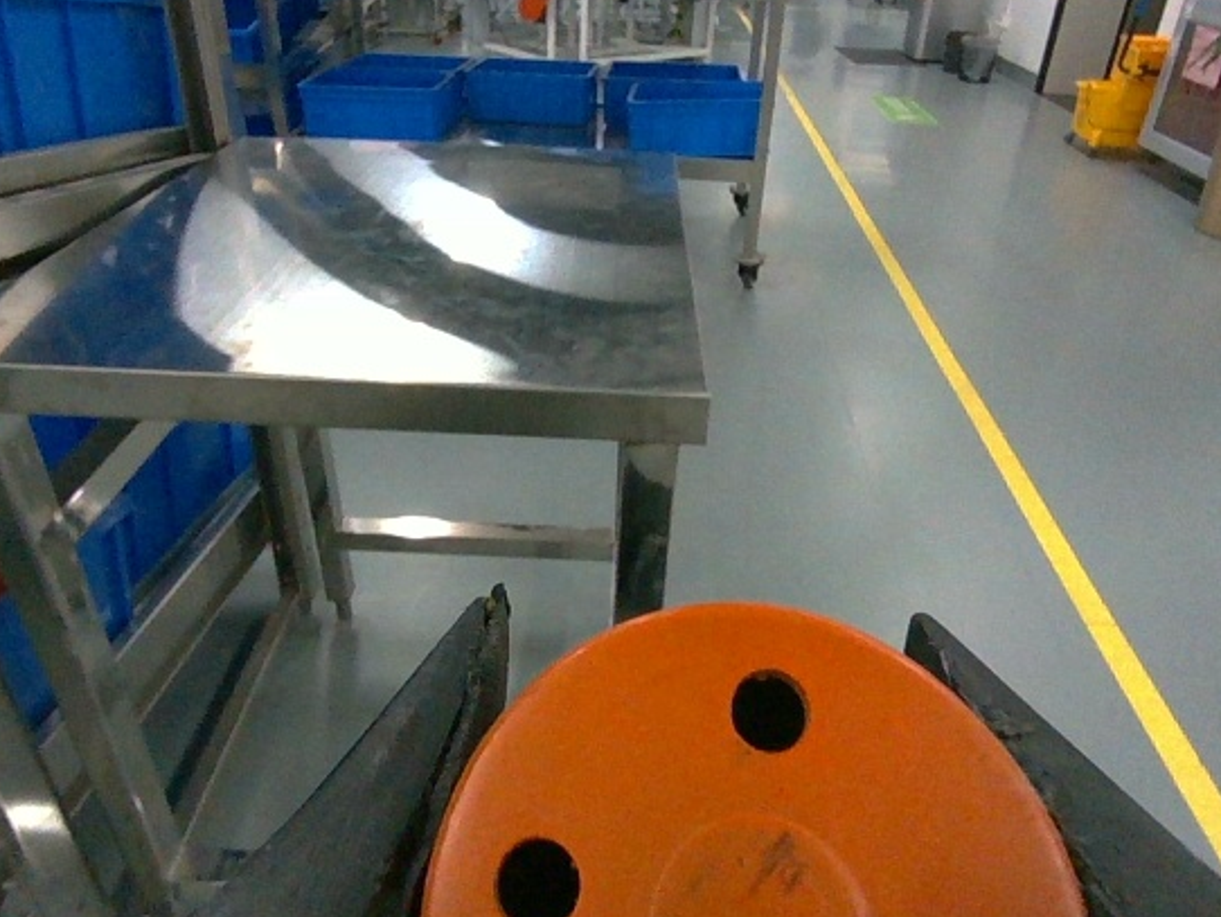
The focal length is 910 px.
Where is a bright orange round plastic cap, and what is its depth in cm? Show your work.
Location: (724, 771)
Opposite edges: (467, 771), (1019, 771)
Size in pixels = 1019 − 467 = 552 px
True size ≈ 4.0 cm
Depth = focal length × true size ÷ size in pixels = 910 × 4.0 ÷ 552 = 6.6 cm
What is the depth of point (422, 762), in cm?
6.8
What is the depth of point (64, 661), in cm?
75.2
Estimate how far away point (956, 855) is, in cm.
6.3
